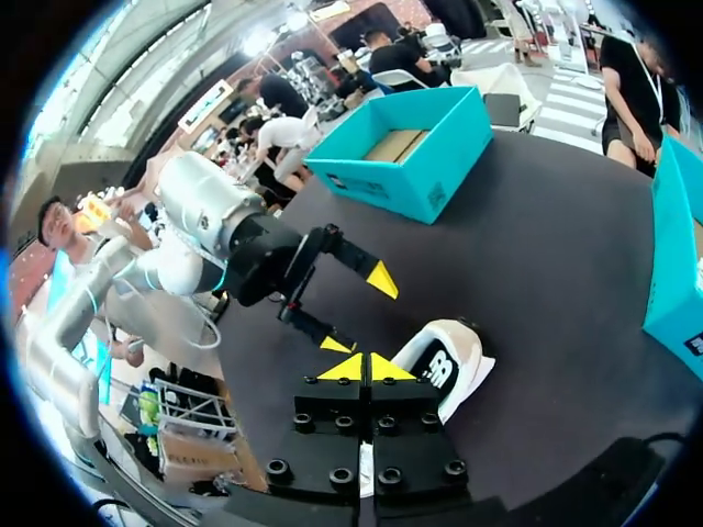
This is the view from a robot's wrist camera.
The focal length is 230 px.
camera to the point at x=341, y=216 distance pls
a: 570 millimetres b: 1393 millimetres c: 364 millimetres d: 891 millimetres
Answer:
a: 570 millimetres
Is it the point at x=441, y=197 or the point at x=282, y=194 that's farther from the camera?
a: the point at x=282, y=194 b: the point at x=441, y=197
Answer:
a: the point at x=282, y=194
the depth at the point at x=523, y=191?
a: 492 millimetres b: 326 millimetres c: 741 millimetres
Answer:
b: 326 millimetres
